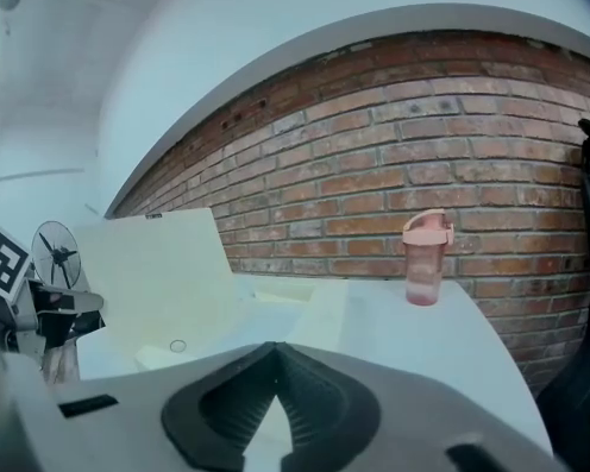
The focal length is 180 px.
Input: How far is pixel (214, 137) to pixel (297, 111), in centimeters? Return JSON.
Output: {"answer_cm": 38.5}
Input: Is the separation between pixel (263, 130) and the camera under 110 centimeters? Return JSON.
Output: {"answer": true}
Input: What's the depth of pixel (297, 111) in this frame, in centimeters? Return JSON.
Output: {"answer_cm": 51.0}
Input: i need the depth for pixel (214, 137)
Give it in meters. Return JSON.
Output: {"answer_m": 0.675}
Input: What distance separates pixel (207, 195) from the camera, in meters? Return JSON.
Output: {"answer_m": 0.739}
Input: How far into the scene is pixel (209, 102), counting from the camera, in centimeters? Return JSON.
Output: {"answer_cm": 53.9}
